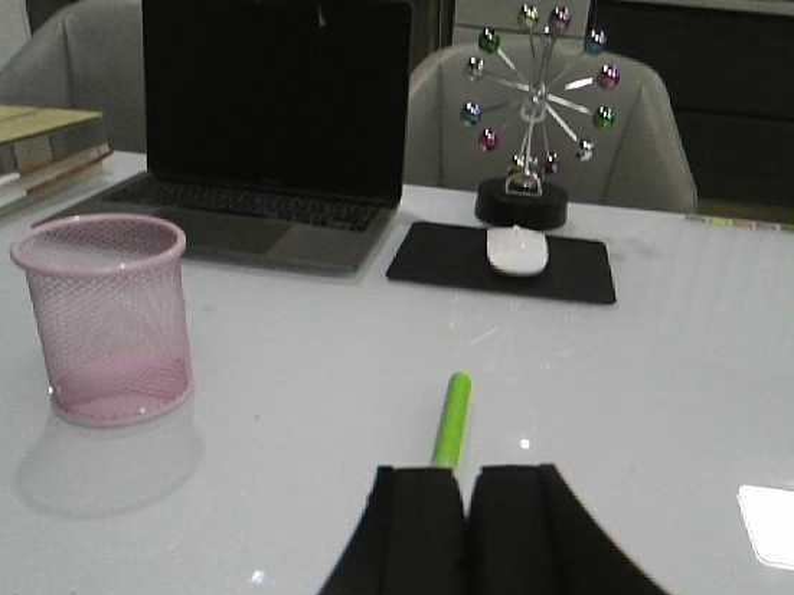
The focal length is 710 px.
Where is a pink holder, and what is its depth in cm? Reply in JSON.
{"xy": [103, 273], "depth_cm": 37.4}
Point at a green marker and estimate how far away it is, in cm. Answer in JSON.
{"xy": [448, 445], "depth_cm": 40.7}
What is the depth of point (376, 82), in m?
0.773
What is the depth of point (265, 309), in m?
0.568
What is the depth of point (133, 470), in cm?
38.7
